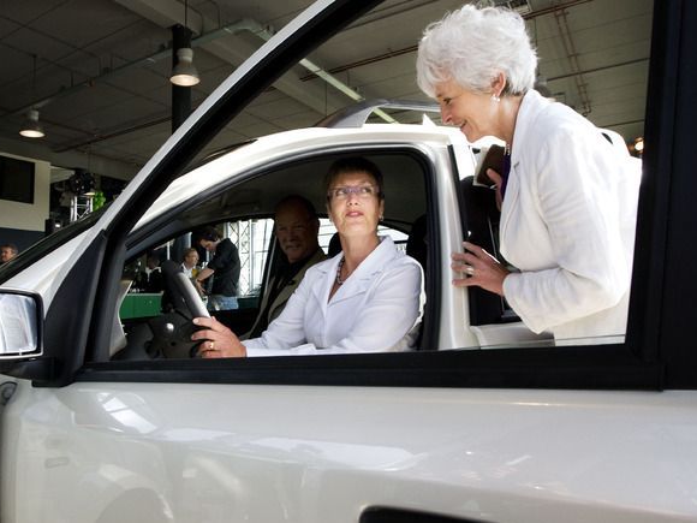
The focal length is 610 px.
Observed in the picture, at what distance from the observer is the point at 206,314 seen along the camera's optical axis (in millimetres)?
1554

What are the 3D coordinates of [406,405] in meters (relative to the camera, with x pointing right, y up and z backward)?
(0.06, -0.16, -0.67)

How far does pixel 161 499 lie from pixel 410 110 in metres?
1.46

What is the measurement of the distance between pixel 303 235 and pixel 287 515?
1.75 meters

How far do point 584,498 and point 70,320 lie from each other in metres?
0.91

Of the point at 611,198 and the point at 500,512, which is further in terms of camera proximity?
the point at 611,198

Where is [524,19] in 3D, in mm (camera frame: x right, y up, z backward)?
(415, 571, -1467)

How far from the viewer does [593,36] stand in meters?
1.89

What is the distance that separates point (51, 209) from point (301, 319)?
19553 mm

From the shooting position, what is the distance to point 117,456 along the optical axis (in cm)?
92

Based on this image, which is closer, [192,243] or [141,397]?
[141,397]

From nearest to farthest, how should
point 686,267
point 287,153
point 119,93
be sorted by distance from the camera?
point 686,267, point 287,153, point 119,93

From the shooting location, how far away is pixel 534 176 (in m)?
1.08

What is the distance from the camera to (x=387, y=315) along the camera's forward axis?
149 cm

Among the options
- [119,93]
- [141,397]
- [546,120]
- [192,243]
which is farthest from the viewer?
[119,93]

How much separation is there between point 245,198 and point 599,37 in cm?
131

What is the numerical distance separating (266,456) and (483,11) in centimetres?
103

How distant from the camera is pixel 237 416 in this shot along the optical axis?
0.81 m

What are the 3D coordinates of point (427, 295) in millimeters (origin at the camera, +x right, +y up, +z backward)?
(190, -81, -1490)

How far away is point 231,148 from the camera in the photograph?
5.46 ft

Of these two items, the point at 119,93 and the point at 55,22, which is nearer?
the point at 55,22

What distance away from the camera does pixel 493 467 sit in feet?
1.93

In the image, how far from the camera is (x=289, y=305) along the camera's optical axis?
1.88 meters
